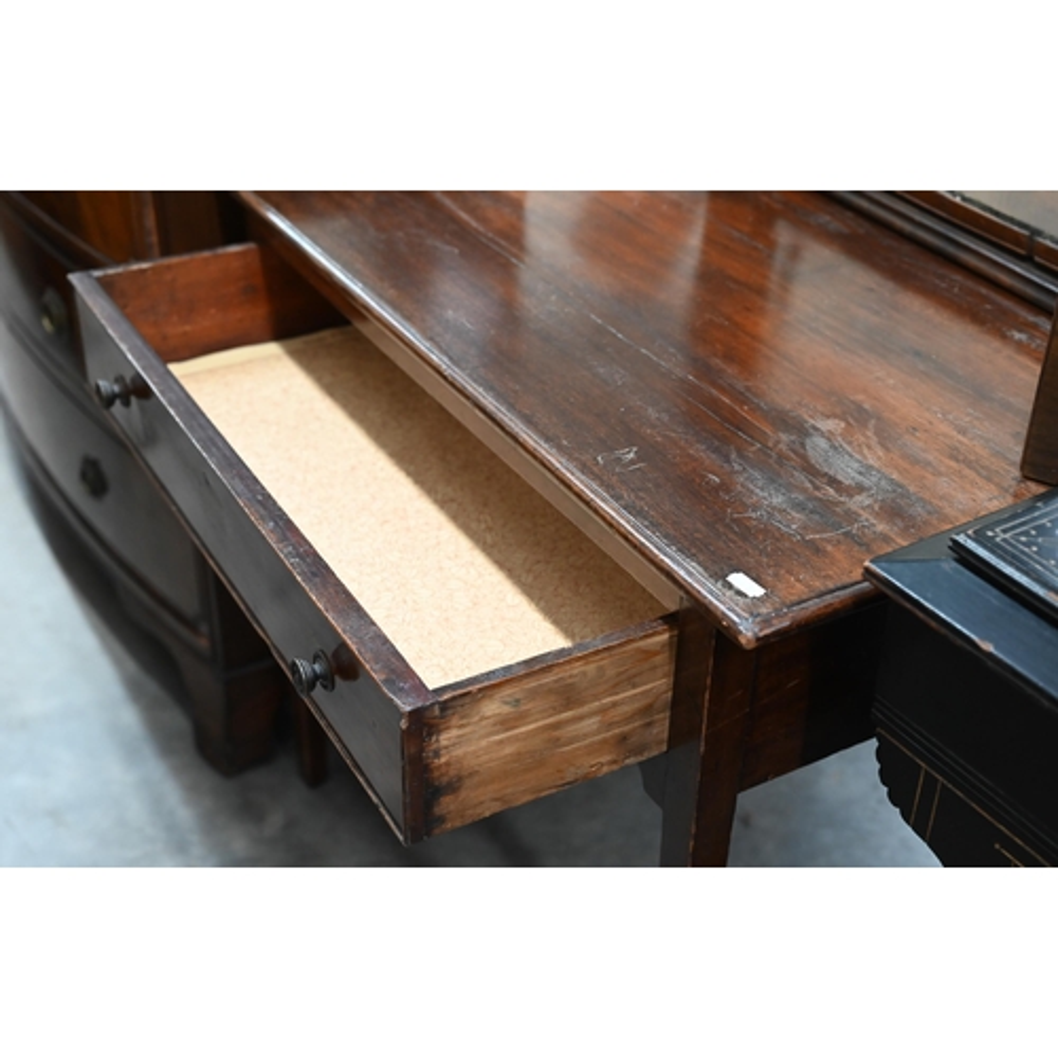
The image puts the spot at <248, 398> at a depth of 256 cm.
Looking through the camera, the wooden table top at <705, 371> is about 226 cm away.
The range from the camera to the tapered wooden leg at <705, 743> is 206 cm.
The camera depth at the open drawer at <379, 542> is 232 cm.
